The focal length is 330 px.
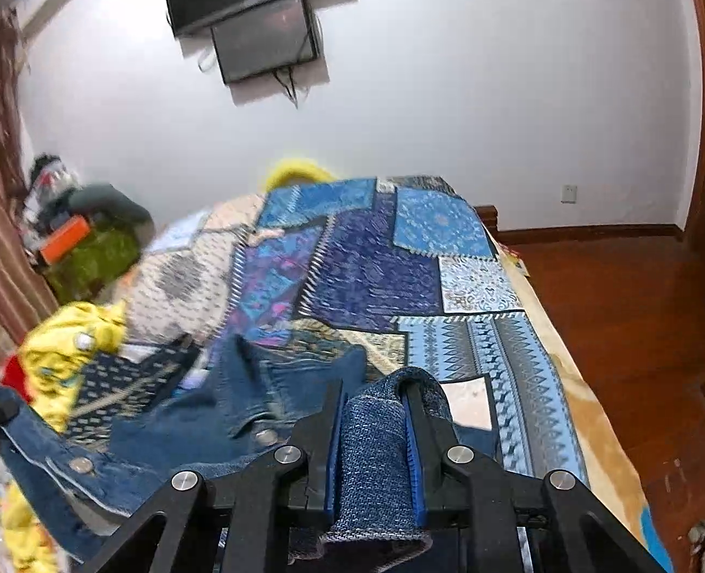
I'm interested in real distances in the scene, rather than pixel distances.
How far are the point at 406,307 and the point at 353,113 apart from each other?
105.2cm

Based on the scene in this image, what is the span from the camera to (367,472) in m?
0.077

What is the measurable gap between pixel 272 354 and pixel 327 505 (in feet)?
1.061

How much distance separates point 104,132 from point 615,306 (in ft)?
8.294

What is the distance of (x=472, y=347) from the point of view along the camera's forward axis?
400 mm

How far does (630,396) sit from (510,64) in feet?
4.282

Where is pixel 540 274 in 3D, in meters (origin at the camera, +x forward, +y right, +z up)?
(1.282, 0.808, 0.063)

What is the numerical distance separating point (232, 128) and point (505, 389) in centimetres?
144.4

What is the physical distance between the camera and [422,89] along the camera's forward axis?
115.4 cm

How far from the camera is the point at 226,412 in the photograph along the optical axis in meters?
0.313

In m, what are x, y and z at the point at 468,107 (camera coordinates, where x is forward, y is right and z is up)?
(1.175, 0.466, 0.745)

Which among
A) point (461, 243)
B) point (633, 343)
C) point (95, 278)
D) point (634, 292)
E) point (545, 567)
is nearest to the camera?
point (545, 567)

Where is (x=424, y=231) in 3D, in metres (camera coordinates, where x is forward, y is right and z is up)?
(0.618, 0.135, 0.105)

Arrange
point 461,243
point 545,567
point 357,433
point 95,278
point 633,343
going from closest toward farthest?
1. point 545,567
2. point 357,433
3. point 461,243
4. point 633,343
5. point 95,278

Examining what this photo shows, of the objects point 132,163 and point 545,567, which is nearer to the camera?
point 545,567

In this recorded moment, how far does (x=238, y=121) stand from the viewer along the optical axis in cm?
127.2

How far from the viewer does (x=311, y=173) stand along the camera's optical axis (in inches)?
55.39

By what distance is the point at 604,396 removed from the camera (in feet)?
2.526

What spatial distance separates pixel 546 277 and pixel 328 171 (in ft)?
3.448

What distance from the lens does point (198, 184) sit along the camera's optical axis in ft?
4.761

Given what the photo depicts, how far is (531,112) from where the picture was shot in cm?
114.1

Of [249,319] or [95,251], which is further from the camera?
[95,251]

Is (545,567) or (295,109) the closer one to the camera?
(545,567)
